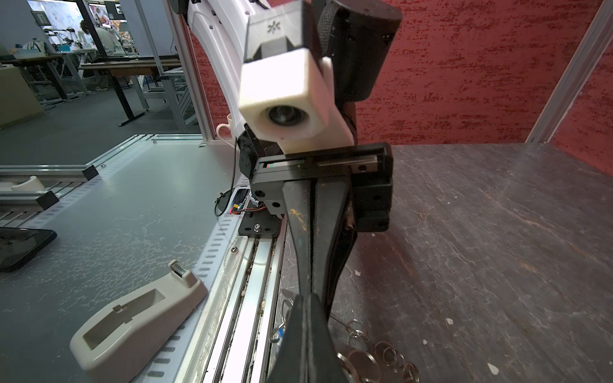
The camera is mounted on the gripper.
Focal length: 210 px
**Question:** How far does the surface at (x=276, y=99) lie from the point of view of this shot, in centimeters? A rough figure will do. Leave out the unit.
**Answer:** 9

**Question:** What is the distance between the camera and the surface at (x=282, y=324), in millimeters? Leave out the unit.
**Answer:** 263

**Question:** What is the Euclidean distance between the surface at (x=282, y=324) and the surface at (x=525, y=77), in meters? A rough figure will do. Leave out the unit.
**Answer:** 0.83

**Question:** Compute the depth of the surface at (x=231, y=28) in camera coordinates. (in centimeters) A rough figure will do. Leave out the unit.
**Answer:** 30

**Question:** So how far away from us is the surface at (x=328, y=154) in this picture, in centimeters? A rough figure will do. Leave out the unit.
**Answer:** 15

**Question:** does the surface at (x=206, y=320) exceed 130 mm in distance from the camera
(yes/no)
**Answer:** yes

